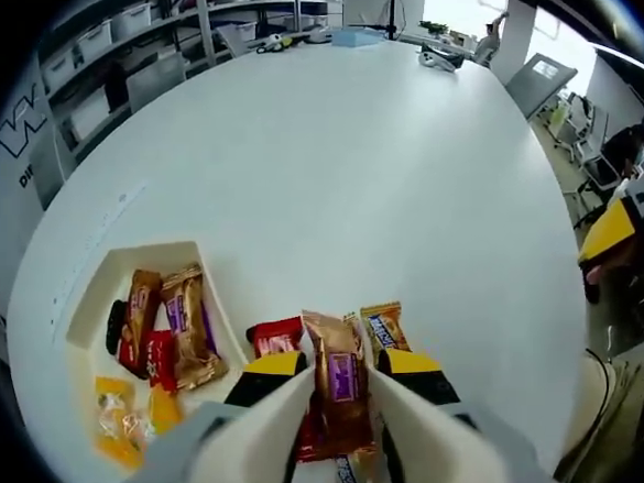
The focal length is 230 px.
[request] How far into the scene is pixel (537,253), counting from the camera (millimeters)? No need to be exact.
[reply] 159 millimetres
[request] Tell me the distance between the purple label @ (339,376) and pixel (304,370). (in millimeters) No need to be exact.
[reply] 26 millimetres
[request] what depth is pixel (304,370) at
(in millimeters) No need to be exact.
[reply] 95 millimetres
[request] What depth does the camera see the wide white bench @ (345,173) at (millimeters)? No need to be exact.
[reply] 224 millimetres
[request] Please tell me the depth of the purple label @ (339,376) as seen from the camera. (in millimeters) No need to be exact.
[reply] 109 millimetres
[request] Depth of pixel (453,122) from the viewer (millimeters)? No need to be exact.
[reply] 299 millimetres
